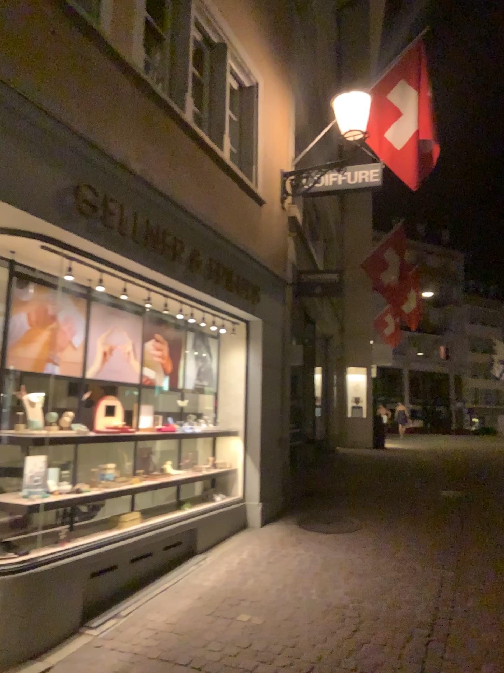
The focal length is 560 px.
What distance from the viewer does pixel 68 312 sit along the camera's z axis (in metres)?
4.24

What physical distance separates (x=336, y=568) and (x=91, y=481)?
211 cm

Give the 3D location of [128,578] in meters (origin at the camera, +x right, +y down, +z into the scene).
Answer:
(-0.92, 1.87, 4.24)

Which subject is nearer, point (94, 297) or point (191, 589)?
point (191, 589)

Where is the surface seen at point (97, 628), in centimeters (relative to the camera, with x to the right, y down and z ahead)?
(-97, 189, 357)

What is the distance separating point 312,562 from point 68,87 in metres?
4.05

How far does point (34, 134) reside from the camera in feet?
10.5

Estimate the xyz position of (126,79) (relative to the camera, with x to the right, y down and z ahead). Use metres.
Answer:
(-0.91, -1.82, 4.12)

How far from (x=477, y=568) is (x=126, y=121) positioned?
14.6 ft

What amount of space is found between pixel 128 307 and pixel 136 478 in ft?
4.83

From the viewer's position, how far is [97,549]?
382cm

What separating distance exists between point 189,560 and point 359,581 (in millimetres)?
1490

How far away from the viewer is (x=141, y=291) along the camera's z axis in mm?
4602

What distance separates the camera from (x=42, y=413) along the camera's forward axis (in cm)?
384

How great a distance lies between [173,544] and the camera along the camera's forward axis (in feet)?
15.8

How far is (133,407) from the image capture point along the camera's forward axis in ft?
16.3

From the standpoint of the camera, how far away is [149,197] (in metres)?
4.28

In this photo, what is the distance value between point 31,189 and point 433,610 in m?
3.72

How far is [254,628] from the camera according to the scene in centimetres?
359
